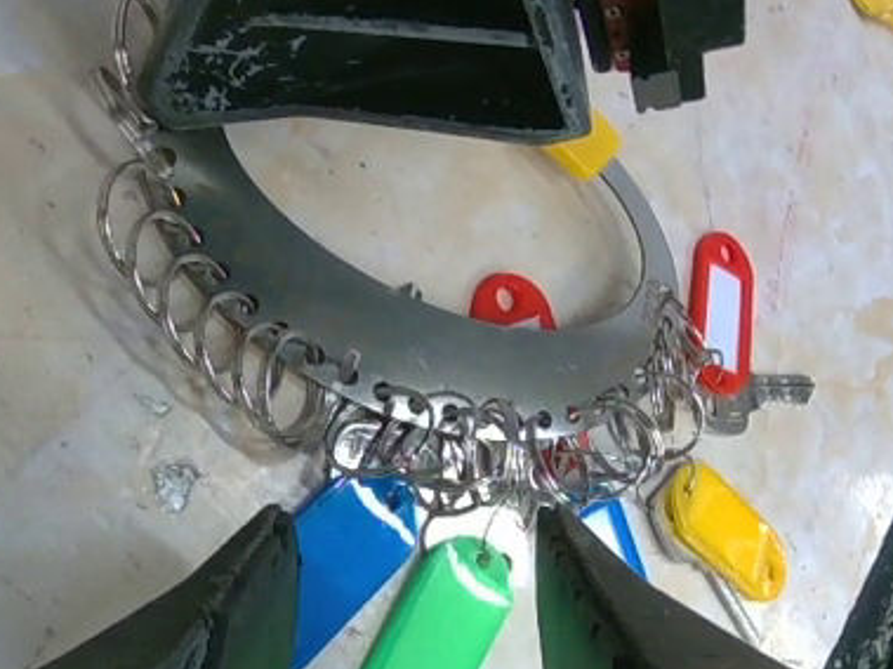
### Does a band rising from the image's bottom edge touch the yellow tag at (x=712, y=519) before it touches the red tag at (x=722, y=293)?
yes

### If the yellow tag at (x=712, y=519) were mistakenly moved to exactly where the green tag at (x=451, y=611) is, would it shift to the left or right?
left

### Sweeping upward from the bottom border of the picture, would the green tag at (x=451, y=611) be reached before the red tag at (x=722, y=293)?
yes

### If an outpainting tool extended the scene outward past the yellow tag at (x=712, y=519), away from the green tag at (x=451, y=611), which border would grow, left or right?
right

### With sorted(objs, key=lambda o: -o.x), would the red tag at (x=722, y=293) appear after or before a detection at the image's centre column?
before

